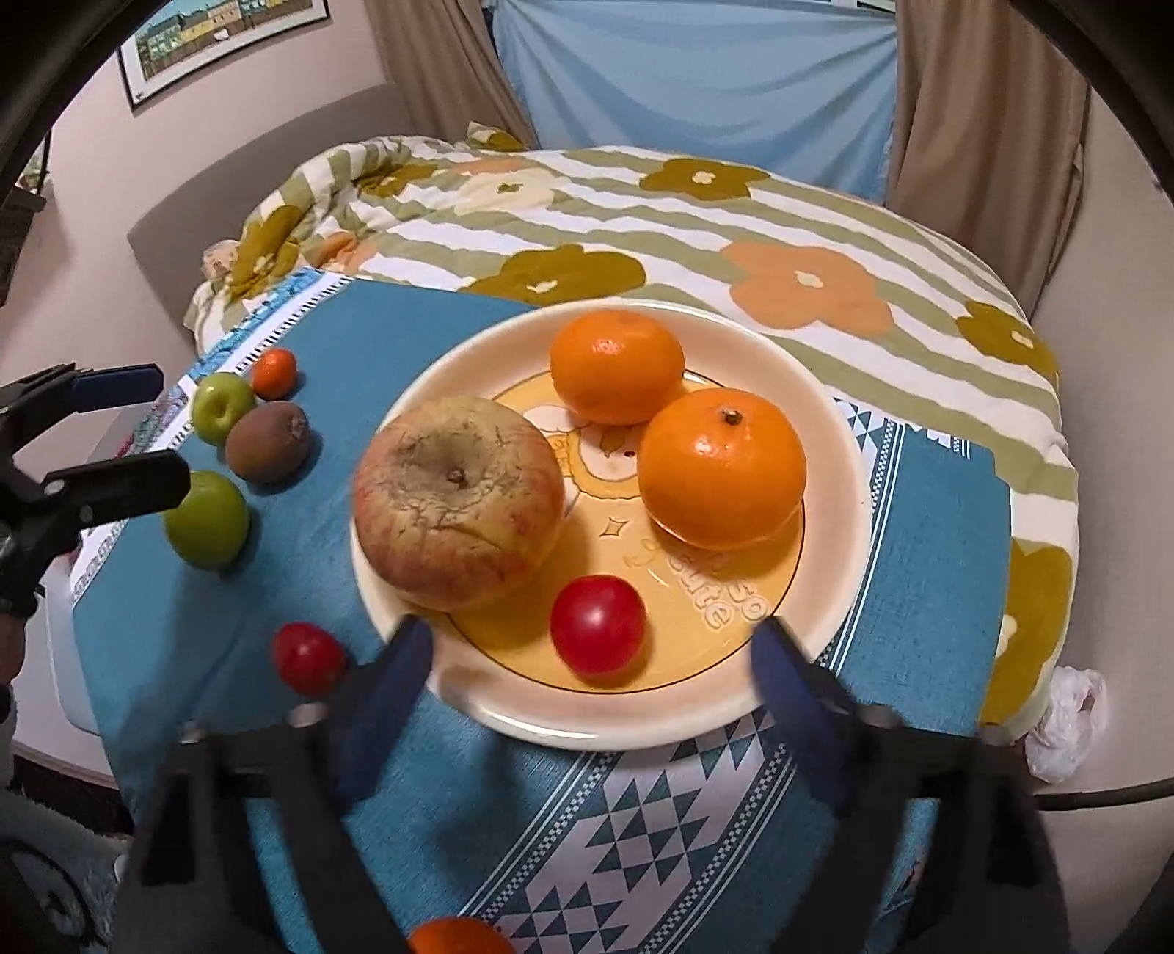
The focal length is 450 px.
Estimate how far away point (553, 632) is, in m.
0.135
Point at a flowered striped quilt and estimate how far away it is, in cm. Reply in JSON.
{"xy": [894, 316], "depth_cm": 51.3}
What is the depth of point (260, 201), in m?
0.845
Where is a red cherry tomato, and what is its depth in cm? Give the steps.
Pixel: (596, 617)
Opposite edges: (597, 575), (597, 676)
Apparent size = 676 - 575 = 101 px
Physical size ~ 3.1 cm
Depth = focal length * physical size / apparent size = 450 * 3.1 / 101 = 13.8 cm
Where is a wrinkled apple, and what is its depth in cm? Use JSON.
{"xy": [458, 488], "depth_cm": 12.2}
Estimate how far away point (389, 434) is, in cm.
12.9
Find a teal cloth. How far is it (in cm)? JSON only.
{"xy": [690, 846], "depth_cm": 11.5}
